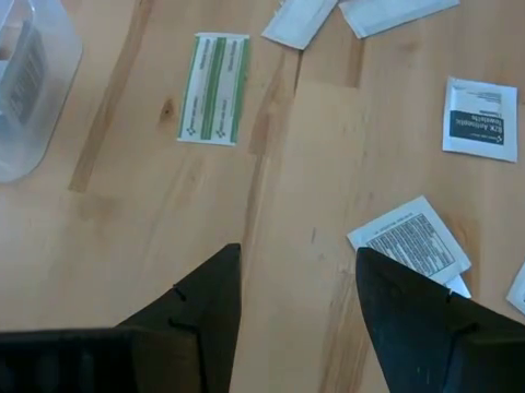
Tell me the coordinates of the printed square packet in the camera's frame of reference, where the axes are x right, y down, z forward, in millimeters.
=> (85, 26, 213)
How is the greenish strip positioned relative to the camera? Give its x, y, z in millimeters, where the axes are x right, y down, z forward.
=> (-40, -90, 251)
